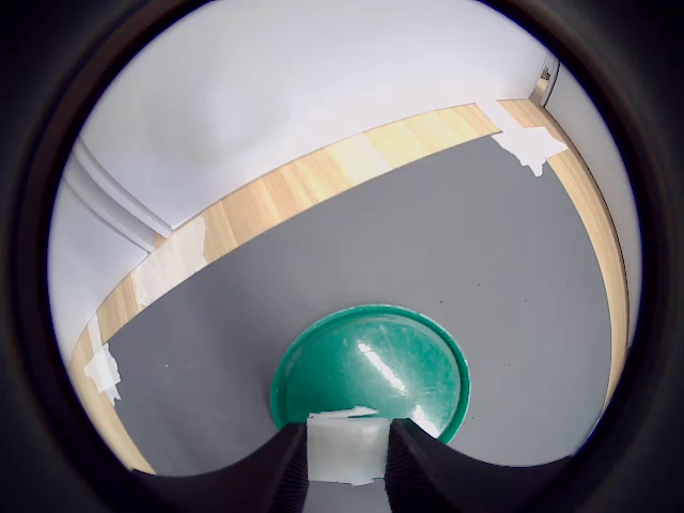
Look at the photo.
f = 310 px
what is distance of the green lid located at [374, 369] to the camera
0.121 meters

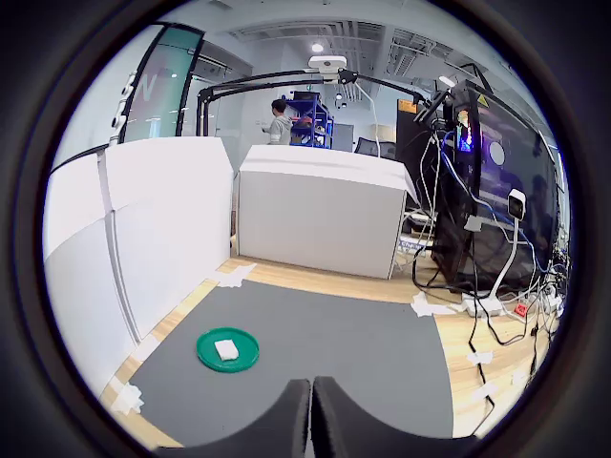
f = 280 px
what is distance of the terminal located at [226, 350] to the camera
0.287 meters

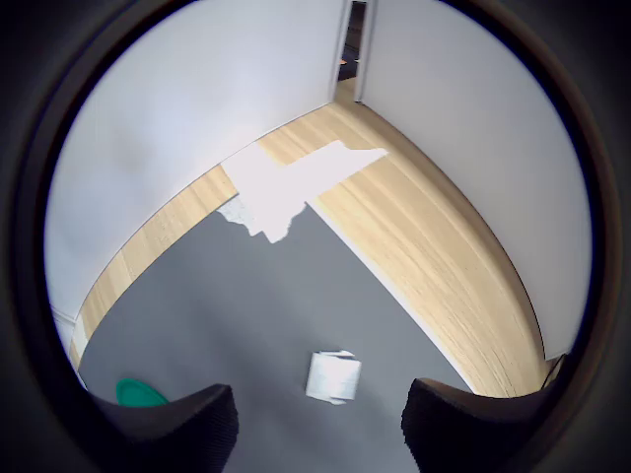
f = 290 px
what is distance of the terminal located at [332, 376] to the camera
0.128 meters

